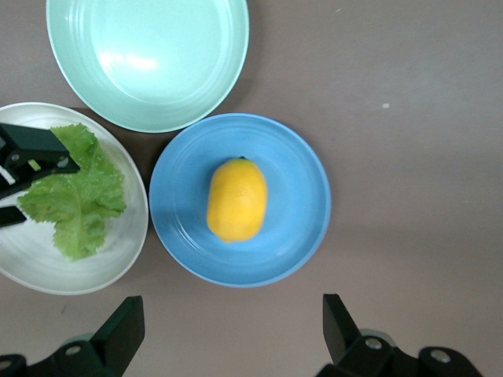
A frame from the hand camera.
Lining up the fingers on the blue plate seen at (302,197) means moving them 7cm to the right and 3cm up.
The arm's lateral step to align the jaws with the cream plate seen at (47,271) is 24cm to the left.
The approach depth from the fingertips to the lemon seen at (236,199) is about 13cm.
The gripper-frame vertical offset from the gripper line to the lemon seen at (236,199) comes out to 4cm up.
